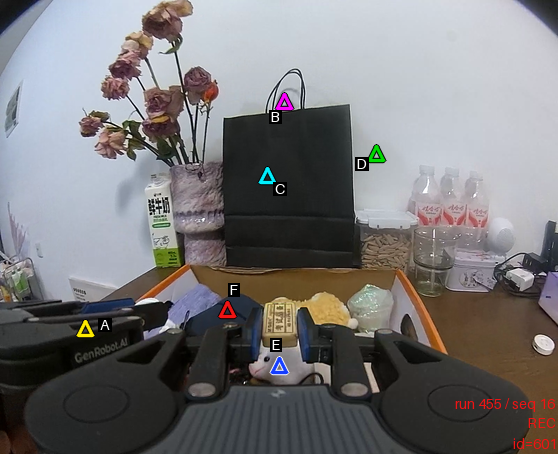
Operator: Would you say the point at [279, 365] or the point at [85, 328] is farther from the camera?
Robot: the point at [279, 365]
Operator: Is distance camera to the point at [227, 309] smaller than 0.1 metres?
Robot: no
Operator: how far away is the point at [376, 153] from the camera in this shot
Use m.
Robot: 0.504 metres
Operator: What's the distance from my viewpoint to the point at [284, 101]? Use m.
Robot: 0.518 metres
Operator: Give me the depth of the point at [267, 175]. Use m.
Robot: 0.474 metres
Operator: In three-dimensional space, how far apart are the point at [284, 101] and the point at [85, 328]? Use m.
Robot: 0.577 metres
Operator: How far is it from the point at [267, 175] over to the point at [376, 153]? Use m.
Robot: 0.243 metres
